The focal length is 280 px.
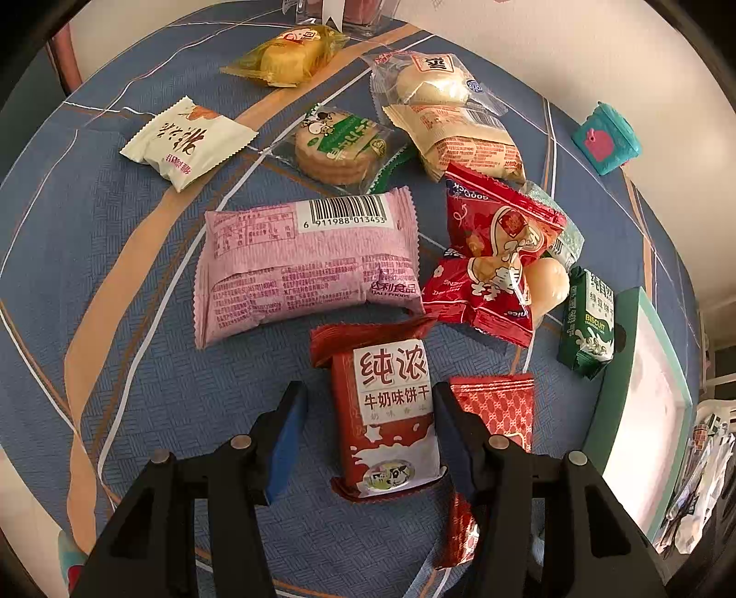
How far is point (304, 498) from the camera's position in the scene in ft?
0.366

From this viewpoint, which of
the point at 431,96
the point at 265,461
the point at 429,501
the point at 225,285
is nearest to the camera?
the point at 265,461

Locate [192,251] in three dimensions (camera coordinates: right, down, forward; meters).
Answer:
(-0.092, -0.034, 0.125)

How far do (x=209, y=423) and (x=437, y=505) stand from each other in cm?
12.2

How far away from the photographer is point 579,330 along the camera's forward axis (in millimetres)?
146

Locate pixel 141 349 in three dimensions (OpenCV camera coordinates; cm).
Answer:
(-11.3, 1.7, 10.8)

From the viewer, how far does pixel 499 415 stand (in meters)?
0.127

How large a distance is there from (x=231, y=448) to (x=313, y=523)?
0.244ft

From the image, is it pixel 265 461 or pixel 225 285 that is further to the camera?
pixel 225 285

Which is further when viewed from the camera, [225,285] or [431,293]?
[431,293]

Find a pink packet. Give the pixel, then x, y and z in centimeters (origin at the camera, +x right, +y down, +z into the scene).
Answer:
(303,267), at (-2.4, -1.8, 10.3)

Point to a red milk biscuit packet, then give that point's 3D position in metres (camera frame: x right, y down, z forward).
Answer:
[391,414], at (0.010, 0.039, 0.107)

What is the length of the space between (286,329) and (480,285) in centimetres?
9.3

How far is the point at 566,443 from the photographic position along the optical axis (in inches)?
5.83

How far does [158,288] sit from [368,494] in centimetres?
14.1

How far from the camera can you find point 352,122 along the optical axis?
14.2 centimetres

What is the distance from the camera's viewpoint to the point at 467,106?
0.157 meters

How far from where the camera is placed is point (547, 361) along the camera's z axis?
158 mm

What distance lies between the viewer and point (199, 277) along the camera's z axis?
10.4 centimetres

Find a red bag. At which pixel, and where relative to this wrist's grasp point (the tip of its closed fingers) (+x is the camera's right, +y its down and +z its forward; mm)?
(492, 257), offset (54, -60, -19)
